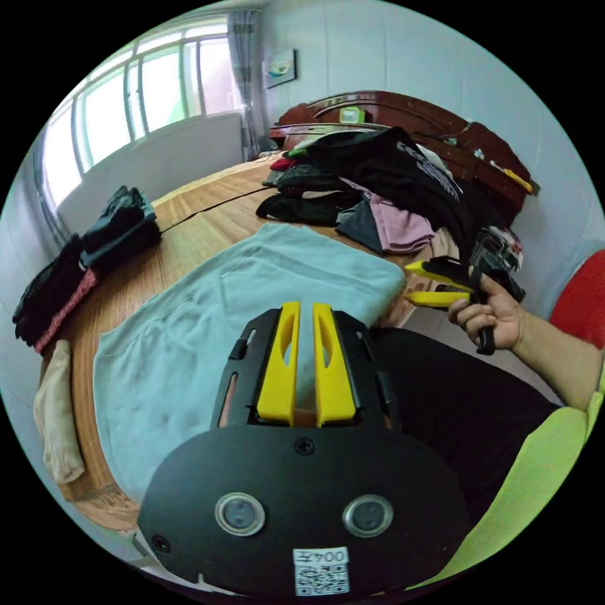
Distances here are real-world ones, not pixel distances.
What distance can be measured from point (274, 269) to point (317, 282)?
0.100m

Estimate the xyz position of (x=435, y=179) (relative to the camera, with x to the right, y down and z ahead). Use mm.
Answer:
(476, -467, 438)

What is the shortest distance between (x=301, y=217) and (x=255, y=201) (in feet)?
0.996

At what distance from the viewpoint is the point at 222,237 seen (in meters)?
0.509

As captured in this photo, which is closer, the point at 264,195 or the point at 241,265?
the point at 241,265

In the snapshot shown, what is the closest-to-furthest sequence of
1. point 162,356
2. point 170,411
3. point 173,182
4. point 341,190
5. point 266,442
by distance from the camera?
point 266,442
point 170,411
point 162,356
point 341,190
point 173,182

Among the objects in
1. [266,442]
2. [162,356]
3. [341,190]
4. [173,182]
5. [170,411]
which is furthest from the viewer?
[173,182]

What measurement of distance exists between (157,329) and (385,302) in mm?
444

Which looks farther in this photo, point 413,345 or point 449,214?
point 449,214

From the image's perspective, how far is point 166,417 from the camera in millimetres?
200

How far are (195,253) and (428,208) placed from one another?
2.480ft

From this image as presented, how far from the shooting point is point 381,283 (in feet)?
1.023

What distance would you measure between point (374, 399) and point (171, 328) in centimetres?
36.5

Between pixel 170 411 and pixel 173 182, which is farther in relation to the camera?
pixel 173 182

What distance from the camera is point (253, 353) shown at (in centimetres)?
8.3

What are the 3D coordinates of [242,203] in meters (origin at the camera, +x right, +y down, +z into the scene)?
(-0.269, -0.454, 0.670)

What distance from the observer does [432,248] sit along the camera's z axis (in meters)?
0.472

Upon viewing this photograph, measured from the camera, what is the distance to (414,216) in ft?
1.500

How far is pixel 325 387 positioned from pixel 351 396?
0.45 inches

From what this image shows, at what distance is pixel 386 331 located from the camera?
28.3cm

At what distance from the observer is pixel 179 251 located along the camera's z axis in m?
0.485

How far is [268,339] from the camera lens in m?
0.090

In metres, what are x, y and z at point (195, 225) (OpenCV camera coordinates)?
(-0.430, -0.330, 0.585)
